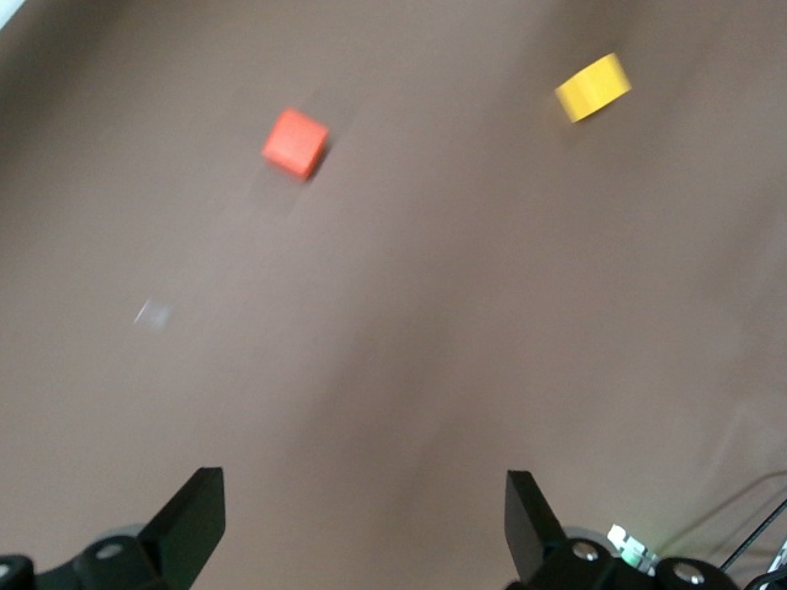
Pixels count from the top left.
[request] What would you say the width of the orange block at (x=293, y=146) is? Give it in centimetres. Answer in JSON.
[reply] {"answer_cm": 5.6}
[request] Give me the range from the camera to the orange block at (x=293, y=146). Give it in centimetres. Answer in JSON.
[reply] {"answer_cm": 50.2}
